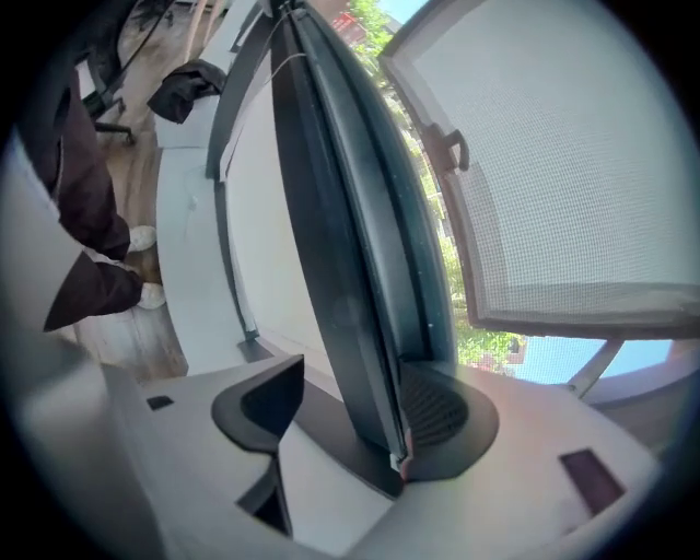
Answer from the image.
Query: What's the depth to point (224, 176)? Give it in metres.
Result: 0.631 m
Query: Tell me how far into the scene point (254, 349) sits, measured from the camera. Give it in metres.
Result: 0.606 m
Query: Quick one: depth of point (200, 260)? Give it in metres.
Result: 0.616 m
Query: Compute the depth of point (222, 328) in camera coordinates. Give it in metres.
Result: 0.651 m
Query: Camera distance of point (208, 293)? Give it in metres.
Result: 0.630 m
Query: How much distance separates the camera from point (196, 263)? Give it in metres.
Result: 0.602 m
Query: Estimate how far from the lens point (201, 222) is. Give it in metres.
Result: 0.620 m
